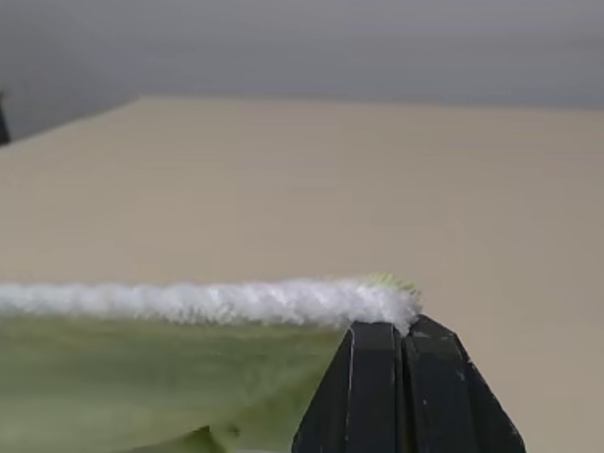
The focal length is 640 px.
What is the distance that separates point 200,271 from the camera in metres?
0.49

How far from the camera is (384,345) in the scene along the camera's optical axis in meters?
0.11

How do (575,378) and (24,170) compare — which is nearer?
(575,378)

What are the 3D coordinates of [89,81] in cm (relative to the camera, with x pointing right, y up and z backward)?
(-53.5, 36.4, -166.9)

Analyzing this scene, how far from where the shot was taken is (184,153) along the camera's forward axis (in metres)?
0.79

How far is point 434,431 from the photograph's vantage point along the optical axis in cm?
8.6

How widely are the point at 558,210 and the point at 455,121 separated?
0.34 metres

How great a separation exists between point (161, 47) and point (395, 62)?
56.8cm

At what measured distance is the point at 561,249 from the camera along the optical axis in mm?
484

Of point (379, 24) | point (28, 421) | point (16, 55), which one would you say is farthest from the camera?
point (16, 55)

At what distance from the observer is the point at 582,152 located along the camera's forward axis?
709 mm

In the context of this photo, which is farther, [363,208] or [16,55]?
[16,55]

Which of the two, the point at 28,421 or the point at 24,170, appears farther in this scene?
the point at 24,170

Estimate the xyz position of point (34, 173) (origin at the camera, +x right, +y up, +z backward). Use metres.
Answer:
(-0.308, 0.060, -0.756)

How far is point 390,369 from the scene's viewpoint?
0.10 metres

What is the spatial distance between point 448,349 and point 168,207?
0.54 metres

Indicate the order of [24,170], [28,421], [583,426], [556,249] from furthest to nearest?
[24,170] → [556,249] → [583,426] → [28,421]

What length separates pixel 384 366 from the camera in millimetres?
102

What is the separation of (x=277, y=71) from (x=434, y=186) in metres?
0.86

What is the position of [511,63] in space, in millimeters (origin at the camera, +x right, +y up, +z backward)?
(393, 303, -1201)

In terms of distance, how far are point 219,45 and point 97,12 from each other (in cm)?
34.2

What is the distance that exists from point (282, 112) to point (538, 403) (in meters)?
0.72

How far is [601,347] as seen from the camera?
359mm
